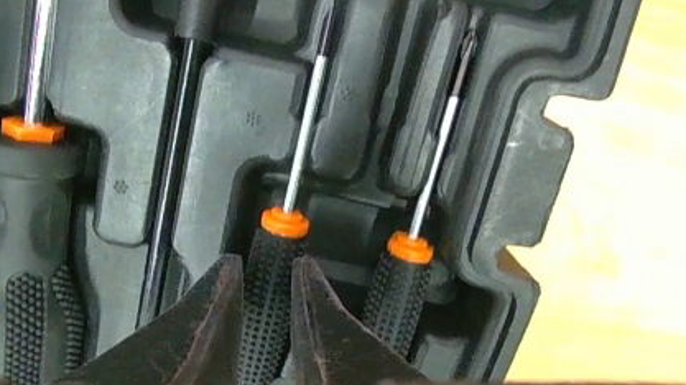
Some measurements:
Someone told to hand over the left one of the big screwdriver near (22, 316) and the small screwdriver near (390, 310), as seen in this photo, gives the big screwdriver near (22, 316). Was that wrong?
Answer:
no
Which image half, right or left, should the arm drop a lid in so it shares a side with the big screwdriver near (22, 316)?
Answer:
left
